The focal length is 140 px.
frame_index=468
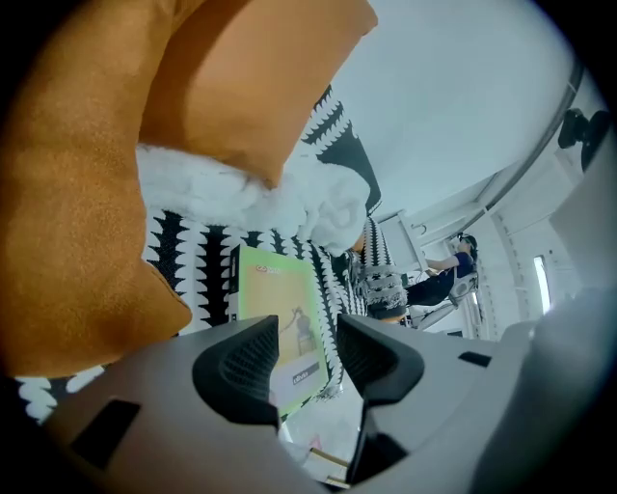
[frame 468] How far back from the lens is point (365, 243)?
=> 772 millimetres
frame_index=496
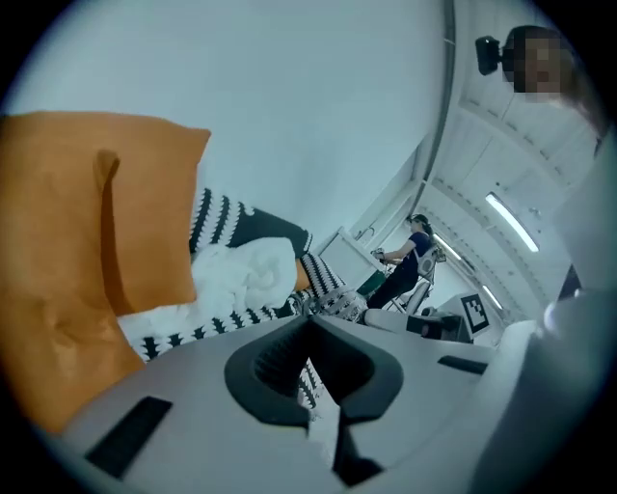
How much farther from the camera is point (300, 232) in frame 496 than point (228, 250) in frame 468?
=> 651 millimetres
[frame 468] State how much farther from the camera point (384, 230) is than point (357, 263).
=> 480 millimetres
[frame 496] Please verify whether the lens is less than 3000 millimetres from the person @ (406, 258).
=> Yes
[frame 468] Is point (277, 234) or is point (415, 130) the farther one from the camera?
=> Point (415, 130)
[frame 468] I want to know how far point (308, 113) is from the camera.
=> 163 millimetres
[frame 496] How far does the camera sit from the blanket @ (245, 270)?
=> 526 millimetres
